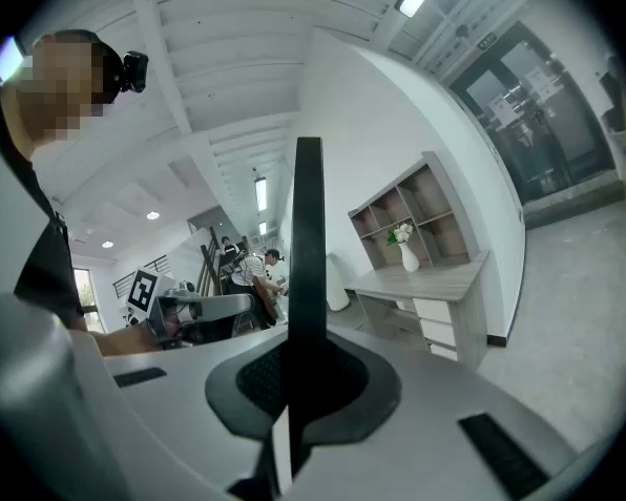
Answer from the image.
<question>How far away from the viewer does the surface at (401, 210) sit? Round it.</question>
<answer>105cm.</answer>
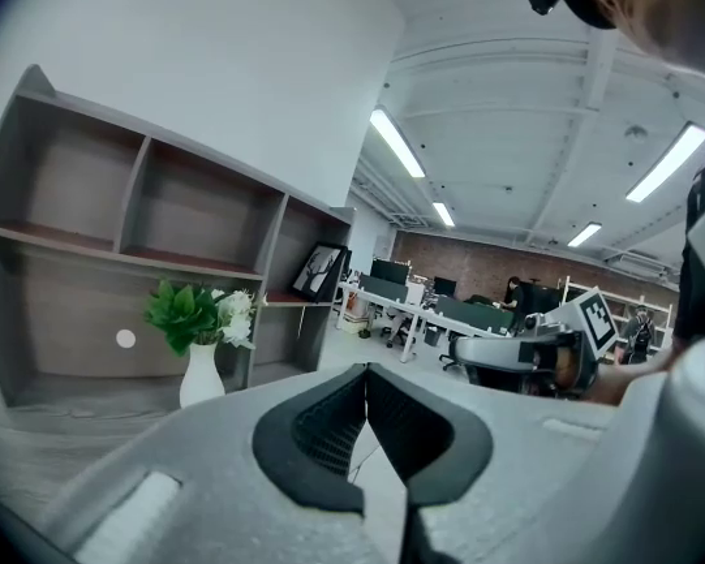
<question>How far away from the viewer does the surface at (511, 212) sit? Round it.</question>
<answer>308cm.</answer>
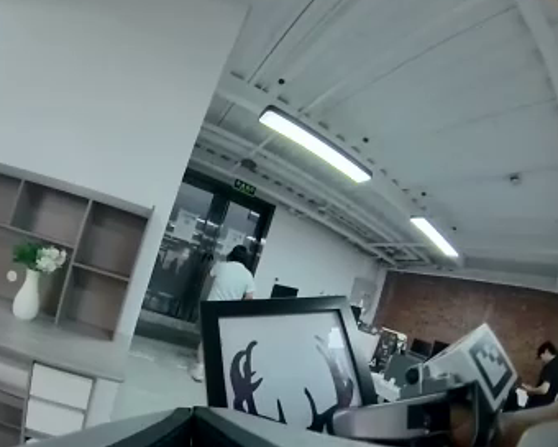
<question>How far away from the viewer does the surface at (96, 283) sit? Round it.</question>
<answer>88cm.</answer>
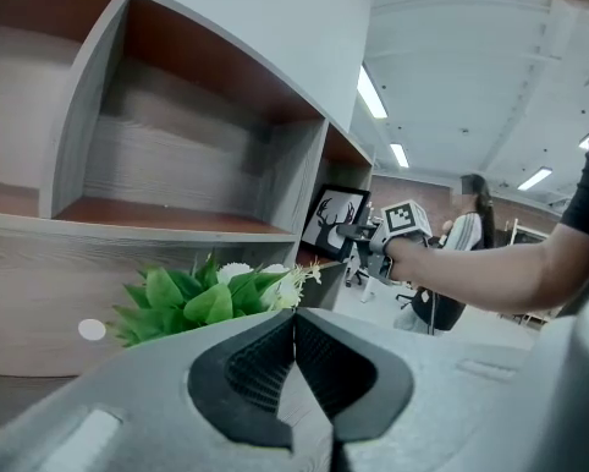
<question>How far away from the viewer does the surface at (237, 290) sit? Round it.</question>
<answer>16cm.</answer>
